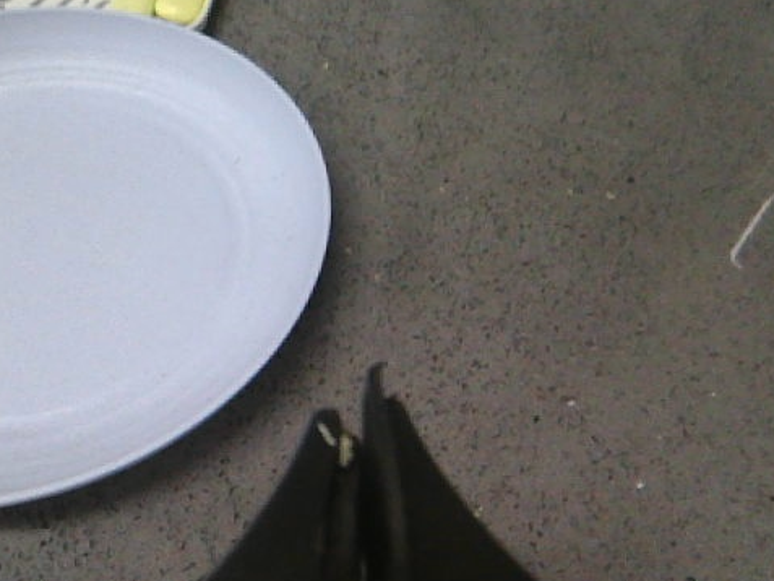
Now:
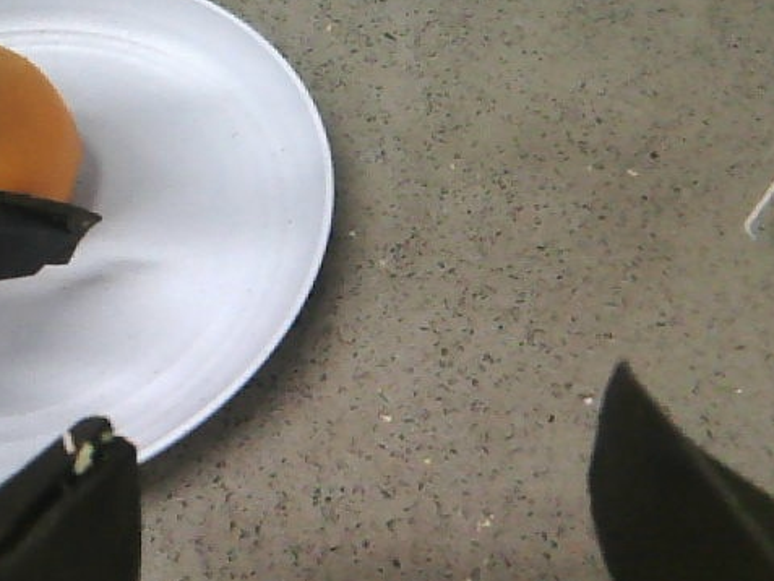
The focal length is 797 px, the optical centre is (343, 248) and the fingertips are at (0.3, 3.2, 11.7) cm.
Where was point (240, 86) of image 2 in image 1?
[242, 117]
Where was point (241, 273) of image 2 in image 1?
[244, 285]
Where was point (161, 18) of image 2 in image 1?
[169, 56]
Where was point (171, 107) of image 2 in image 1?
[176, 135]
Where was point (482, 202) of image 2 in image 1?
[470, 222]
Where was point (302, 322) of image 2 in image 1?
[300, 330]
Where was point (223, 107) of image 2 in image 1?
[225, 136]
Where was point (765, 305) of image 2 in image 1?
[736, 316]
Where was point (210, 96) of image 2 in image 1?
[213, 125]
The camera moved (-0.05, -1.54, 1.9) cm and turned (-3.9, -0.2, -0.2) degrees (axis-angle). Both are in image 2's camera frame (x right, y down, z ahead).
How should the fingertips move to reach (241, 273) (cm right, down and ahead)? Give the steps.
In image 1: (244, 285)
Lens distortion: small
Without the rotation = (244, 285) rotated by (3.9, 0.2, 0.2) degrees = (247, 230)
Parallax in y = 230 - 273 = -43 px
Pixels from centre = 230 - 248 = -18 px
Depth = (focal length * move down - pixels from centre * move ahead) / parallax = (797 * (-1.54) - (-18) * 1.9) / (-43) = (-1227.38 - (-34.2)) / (-43) = -1193.18 / (-43) = 27.7 cm
Right of the camera = (x - centre x) * depth / focal length = (241 - 343) * 27.7 / 797 = -3.5 cm
Down from the camera = (y - centre y) * depth / focal length = (273 - 248) * 27.7 / 797 = 0.9 cm
Offset = (right, down, depth) - fingertips = (-3.5, 0.9, 27.7) - (0.3, 3.2, 11.7) = (-3.8, -2.3, 16.0) cm
Between the fingers? no
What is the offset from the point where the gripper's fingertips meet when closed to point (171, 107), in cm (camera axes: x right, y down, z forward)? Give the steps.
In image 1: (176, 135)
Lens distortion: small
Without the rotation = (176, 135) rotated by (3.9, 0.2, 0.2) degrees = (177, 79)
Parallax in y = 79 - 107 = -28 px
Pixels from centre = 79 - 248 = -169 px
Depth = (focal length * move down - pixels from centre * move ahead) / parallax = (797 * (-1.54) - (-169) * 1.9) / (-28) = (-1227.38 - (-321.1)) / (-28) = -906.28 / (-28) = 32.4 cm
Right of the camera = (x - centre x) * depth / focal length = (171 - 343) * 32.4 / 797 = -7.0 cm
Down from the camera = (y - centre y) * depth / focal length = (107 - 248) * 32.4 / 797 = -5.7 cm
Offset = (right, down, depth) - fingertips = (-7.0, -5.7, 32.4) - (0.3, 3.2, 11.7) = (-7.3, -8.9, 20.7) cm
Between the fingers? no
